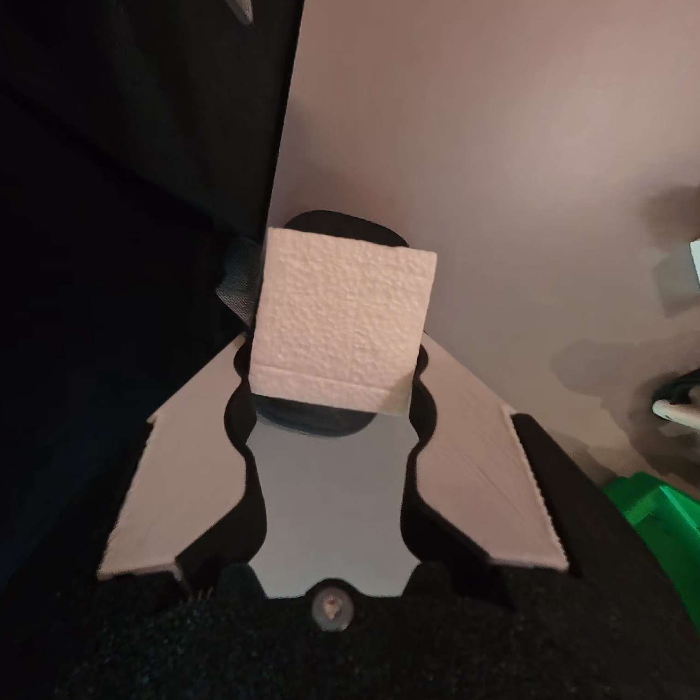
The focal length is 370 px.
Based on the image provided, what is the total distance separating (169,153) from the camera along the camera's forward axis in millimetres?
218

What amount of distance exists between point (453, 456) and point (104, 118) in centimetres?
21.1

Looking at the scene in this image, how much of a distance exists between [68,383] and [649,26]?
47.6cm

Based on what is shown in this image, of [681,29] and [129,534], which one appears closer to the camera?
[129,534]

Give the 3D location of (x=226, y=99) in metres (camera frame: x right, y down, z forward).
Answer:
(-0.081, -0.163, 0.252)

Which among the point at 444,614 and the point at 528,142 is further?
the point at 528,142

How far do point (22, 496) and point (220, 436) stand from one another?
152 mm

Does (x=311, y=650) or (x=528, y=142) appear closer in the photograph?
(x=311, y=650)

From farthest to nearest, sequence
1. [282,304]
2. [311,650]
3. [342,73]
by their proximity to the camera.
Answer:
[342,73]
[282,304]
[311,650]

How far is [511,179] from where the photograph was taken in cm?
32.2

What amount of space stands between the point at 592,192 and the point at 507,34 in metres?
0.139

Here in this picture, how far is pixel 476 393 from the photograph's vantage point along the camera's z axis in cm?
10.1

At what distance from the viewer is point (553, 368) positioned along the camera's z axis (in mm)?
346

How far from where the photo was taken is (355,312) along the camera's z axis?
111 millimetres

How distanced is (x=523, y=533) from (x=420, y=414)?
0.045 meters

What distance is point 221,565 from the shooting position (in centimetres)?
6.4

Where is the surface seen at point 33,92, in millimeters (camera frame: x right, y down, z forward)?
(-121, -97, 144)

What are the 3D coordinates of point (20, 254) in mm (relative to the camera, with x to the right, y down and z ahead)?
(-132, -37, 146)

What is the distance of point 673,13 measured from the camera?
1.025 ft

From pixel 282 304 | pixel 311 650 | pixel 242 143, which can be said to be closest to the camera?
pixel 311 650

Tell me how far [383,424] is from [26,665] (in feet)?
1.013

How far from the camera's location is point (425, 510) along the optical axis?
0.069m

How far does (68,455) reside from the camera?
0.608 feet
